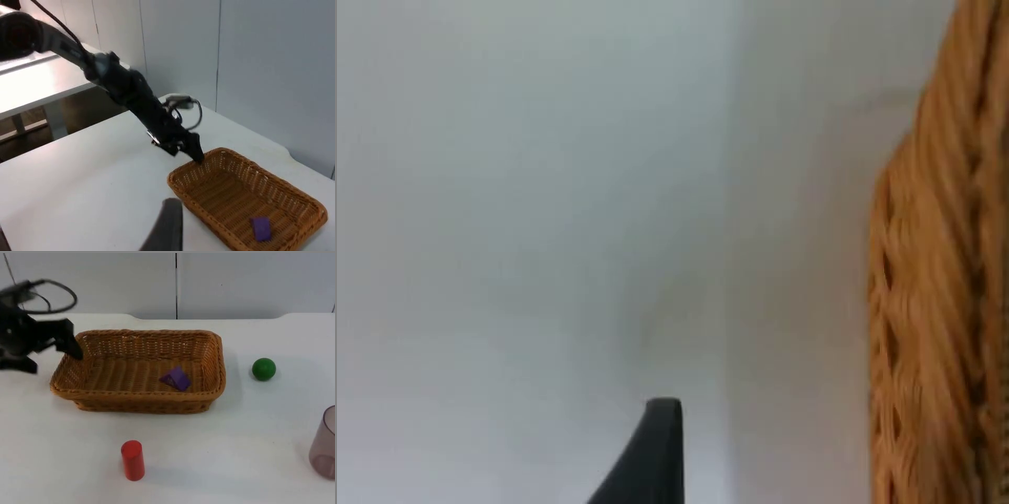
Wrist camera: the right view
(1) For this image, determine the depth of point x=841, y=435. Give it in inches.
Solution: 8in
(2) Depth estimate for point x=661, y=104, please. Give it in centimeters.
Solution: 20cm
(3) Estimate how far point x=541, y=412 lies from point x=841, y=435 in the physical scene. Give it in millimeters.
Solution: 97mm
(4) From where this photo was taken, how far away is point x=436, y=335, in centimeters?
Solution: 18cm
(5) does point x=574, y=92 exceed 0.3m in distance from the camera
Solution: No
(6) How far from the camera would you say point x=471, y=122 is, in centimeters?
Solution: 18cm
